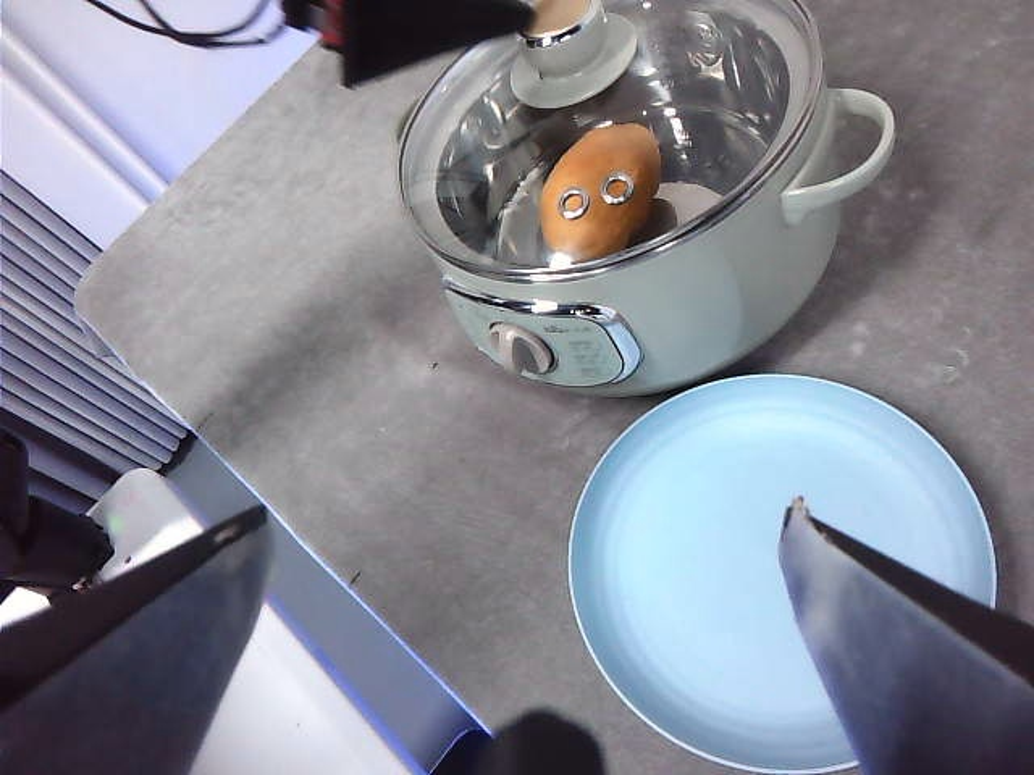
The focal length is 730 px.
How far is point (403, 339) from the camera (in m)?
0.563
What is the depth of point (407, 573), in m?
0.457
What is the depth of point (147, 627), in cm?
9.2
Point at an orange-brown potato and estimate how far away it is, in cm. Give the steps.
Pixel: (626, 149)
Edges: (543, 192), (655, 192)
Span in pixels = 655 - 543 = 112 px
Real span: about 6.7 cm
Depth = focal length * real span / span in pixels = 730 * 6.7 / 112 = 43.7 cm
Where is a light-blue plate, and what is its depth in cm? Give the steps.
Pixel: (684, 612)
Edges: (638, 712), (899, 412)
Span in pixels = sqrt((899 - 638)^2 + (712 - 412)^2) = 398 px
Real span: about 19.9 cm
Depth = focal length * real span / span in pixels = 730 * 19.9 / 398 = 36.5 cm
